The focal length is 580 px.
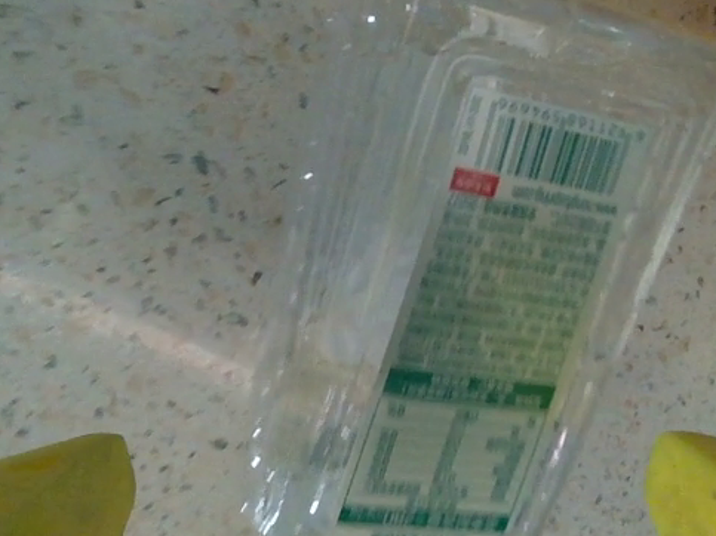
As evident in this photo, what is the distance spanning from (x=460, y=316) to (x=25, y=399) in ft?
0.379

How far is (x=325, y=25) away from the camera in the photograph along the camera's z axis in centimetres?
11.9

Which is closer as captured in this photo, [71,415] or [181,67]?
[181,67]

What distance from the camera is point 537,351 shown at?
0.084 metres

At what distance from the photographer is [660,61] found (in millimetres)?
131

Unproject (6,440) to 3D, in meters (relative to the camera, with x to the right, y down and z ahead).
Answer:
(-0.086, 0.042, 0.146)

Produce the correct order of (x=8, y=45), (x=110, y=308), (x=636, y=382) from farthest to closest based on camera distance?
(x=636, y=382)
(x=110, y=308)
(x=8, y=45)

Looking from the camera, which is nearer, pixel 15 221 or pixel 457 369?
pixel 457 369

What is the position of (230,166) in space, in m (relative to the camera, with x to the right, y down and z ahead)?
(-0.028, -0.022, 0.128)

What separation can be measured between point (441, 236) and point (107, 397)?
0.349 feet

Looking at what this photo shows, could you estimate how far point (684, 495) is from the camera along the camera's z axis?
0.082 meters

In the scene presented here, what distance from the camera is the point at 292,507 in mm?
100

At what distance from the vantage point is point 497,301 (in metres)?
0.080

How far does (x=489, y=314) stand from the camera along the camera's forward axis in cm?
8.1

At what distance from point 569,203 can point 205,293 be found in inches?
3.57

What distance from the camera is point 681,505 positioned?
8.3 centimetres

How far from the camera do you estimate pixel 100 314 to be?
0.137 meters

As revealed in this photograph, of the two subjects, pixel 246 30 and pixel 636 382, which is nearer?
pixel 246 30

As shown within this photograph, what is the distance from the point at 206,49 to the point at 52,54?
0.030 meters

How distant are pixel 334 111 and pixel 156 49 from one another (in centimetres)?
3.8

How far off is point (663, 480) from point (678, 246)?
0.083m

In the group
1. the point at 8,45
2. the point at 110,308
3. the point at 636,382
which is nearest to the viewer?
the point at 8,45

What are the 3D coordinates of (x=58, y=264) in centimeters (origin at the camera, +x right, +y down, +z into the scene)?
(-6.7, -0.1, 13.1)
